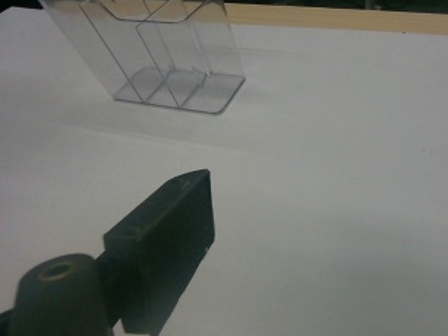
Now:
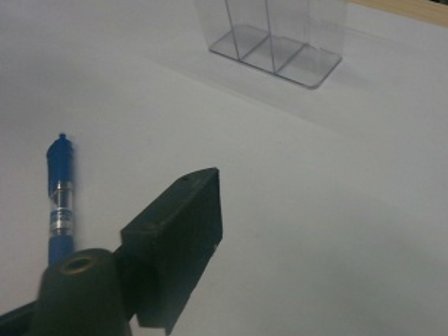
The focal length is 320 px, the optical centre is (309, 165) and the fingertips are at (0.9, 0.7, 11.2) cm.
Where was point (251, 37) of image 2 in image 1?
[154, 78]
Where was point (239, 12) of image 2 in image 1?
[128, 57]
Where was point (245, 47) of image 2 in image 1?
[149, 89]
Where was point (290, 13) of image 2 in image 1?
[178, 47]
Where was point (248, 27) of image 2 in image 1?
[151, 68]
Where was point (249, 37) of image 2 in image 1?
[153, 78]
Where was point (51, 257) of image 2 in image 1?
out of view
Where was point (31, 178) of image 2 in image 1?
out of view
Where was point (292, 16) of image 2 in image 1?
[182, 49]
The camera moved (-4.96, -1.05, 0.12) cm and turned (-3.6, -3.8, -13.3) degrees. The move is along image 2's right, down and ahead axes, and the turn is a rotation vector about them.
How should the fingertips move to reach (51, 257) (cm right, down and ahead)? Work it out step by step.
In image 1: out of view, so can't triangulate
Depth by eye ≈ 18.4 cm
Right of the camera ≈ -15.0 cm
Down from the camera ≈ 5.4 cm
From the fingertips = (right, down, depth) - fingertips = (-15.0, 5.4, 18.4) - (0.9, 0.7, 11.2) = (-15.9, 4.7, 7.2) cm
If I closed now, would that point be between the fingertips? no
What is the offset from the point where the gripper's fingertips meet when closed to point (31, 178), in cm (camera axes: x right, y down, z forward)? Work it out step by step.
In image 1: out of view, so can't triangulate
Depth by eye ≈ 22.8 cm
Right of the camera ≈ -20.1 cm
Down from the camera ≈ 0.9 cm
From the fingertips = (right, down, depth) - fingertips = (-20.1, 0.9, 22.8) - (0.9, 0.7, 11.2) = (-21.0, 0.2, 11.6) cm
If I closed now, would that point be between the fingertips? no
